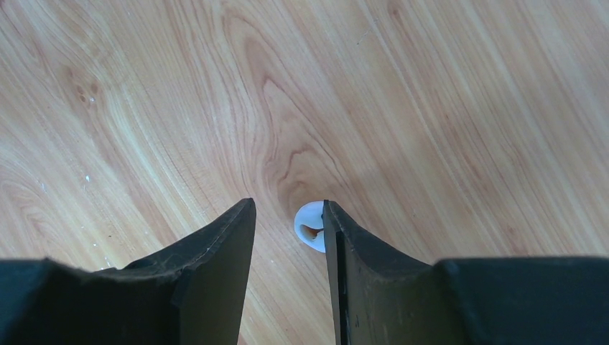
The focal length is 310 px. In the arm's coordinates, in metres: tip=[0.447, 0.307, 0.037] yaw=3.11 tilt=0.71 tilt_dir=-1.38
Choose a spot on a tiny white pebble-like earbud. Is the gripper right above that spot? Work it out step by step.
Tiny white pebble-like earbud: at (307, 219)
Where the gripper would land: (297, 196)
Offset right in the picture ≈ 0.005 m
Offset up in the picture ≈ -0.012 m
Picture right, in the arm's axes = (cos(yaw), sin(yaw)) = (cos(3.11), sin(3.11)) = (-1.000, 0.032)
Picture up, in the arm's axes = (-sin(yaw), cos(yaw)) = (-0.032, -1.000)
Move = offset right × picture right + offset up × picture up = 0.005 × (-1.000, 0.032) + (-0.012) × (-0.032, -1.000) = (-0.005, 0.012) m
Goal = tip + move = (0.447, 0.307) + (-0.005, 0.012) = (0.442, 0.319) m
Length of the move = √((-0.005)² + 0.012²) = 0.013 m
Lined up (within 0.02 m)? 0.013 < 0.02, so yes
